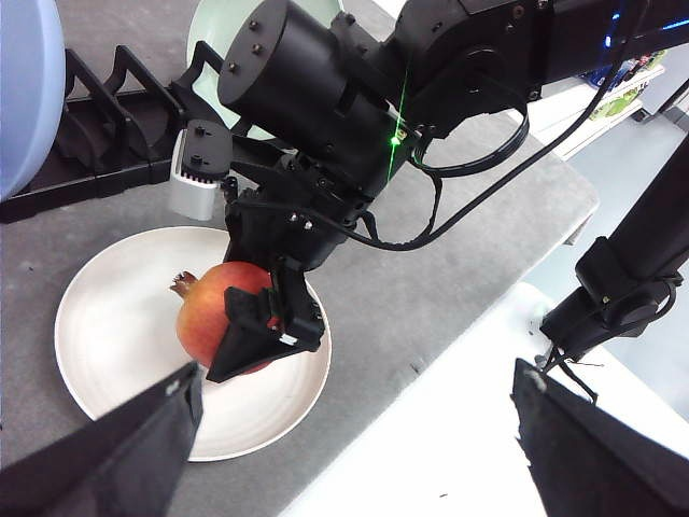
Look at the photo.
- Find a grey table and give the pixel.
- <431, 292>
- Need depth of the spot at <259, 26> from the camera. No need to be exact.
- 240 mm
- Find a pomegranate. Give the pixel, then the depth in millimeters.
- <210, 312>, 293 mm
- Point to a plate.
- <109, 324>
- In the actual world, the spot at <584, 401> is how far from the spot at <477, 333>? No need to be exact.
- 440 mm
